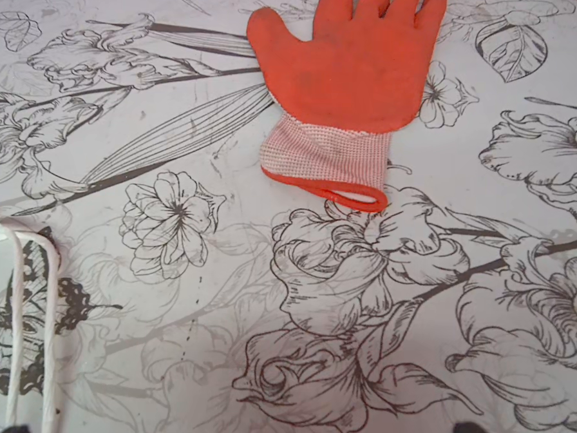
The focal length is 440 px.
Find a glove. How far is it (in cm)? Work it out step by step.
Position in the image: (346, 80)
Opposite edges: (254, 49), (422, 94)
Apparent size = √((422 − 254)² + (94 − 49)²) = 174 px
True size ≈ 11.1 cm
Depth = focal length × true size / apparent size = 440 × 11.1 / 174 = 28.1 cm
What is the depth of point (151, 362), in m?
0.183
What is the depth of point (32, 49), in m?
0.328
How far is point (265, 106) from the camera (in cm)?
27.7
